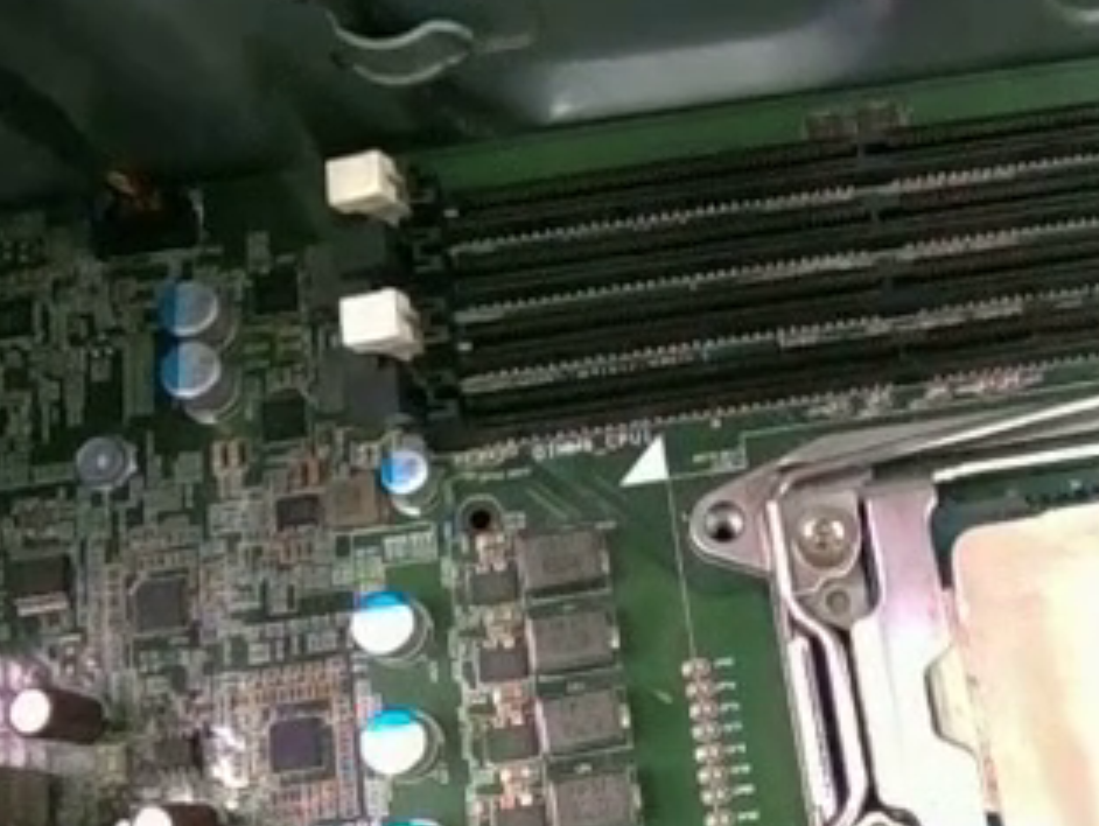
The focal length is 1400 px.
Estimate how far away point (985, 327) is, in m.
0.193
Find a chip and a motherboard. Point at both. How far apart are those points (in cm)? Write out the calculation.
Chip: pixel (561, 561), depth ~ 17.9 cm
Motherboard: pixel (439, 565), depth ~ 18.5 cm
Gap in the image plane ~ 1.7 cm
Depth gap = 18.5 - 17.9 = 0.6 cm
Straight-line distance = sqrt(gap in the image plane**2 + depth gap**2) = sqrt(1.7**2 + 0.6**2) = 1.8 cm
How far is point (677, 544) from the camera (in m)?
0.186
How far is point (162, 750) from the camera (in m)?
0.177
